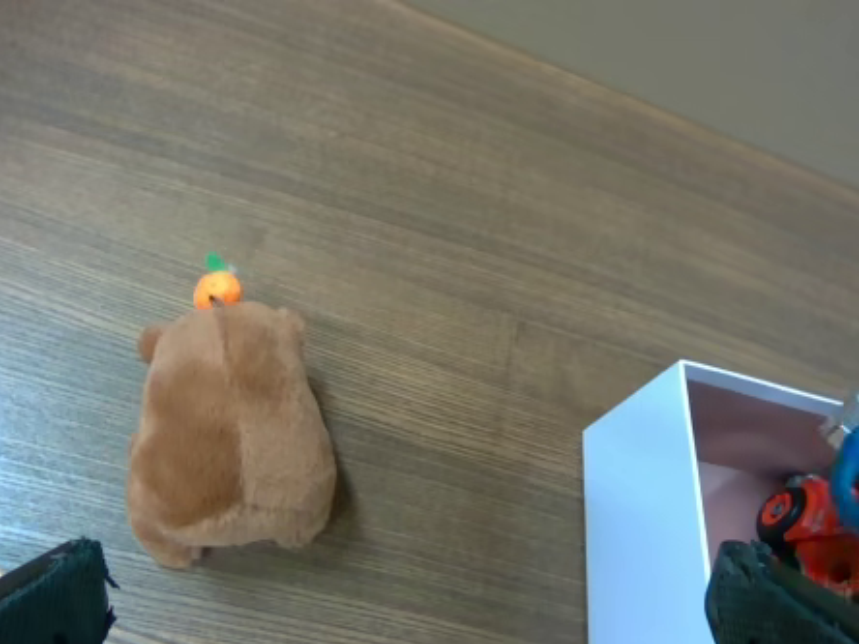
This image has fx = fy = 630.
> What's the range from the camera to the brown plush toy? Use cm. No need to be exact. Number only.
22
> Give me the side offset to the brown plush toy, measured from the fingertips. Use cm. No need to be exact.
6 to the left
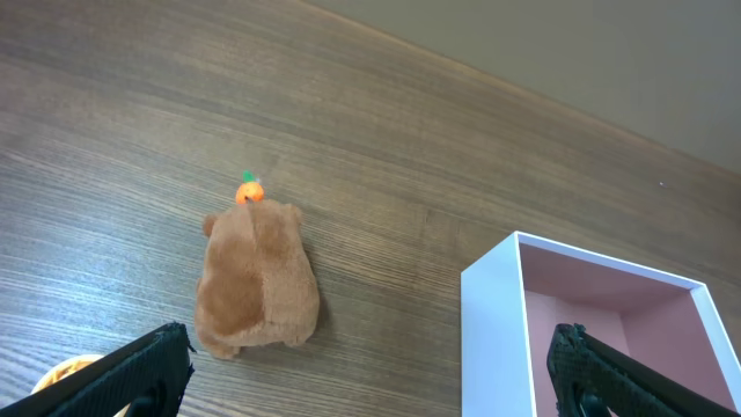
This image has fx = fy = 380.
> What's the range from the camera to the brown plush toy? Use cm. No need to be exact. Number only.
22
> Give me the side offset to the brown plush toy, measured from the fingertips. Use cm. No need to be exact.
7 to the left
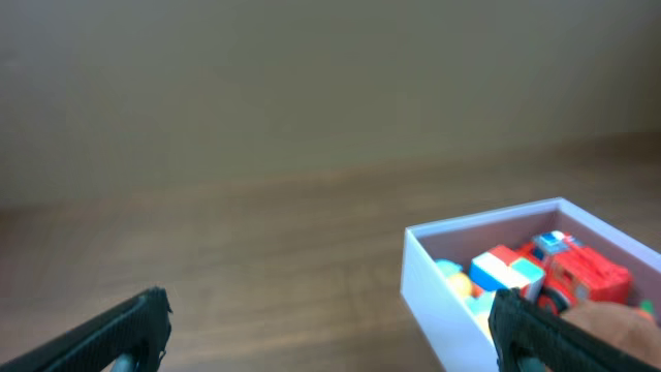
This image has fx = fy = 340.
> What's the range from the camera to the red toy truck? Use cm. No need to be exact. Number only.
30
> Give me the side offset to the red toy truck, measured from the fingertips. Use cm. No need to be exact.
23 to the right
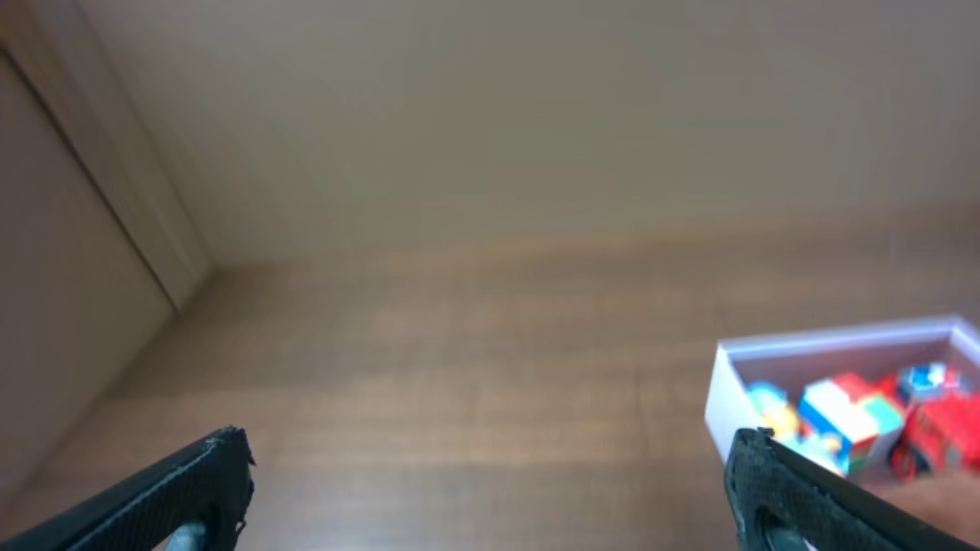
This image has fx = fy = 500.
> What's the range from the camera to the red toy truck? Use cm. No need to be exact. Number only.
35
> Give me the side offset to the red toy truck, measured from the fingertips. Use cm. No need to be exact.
32 to the right
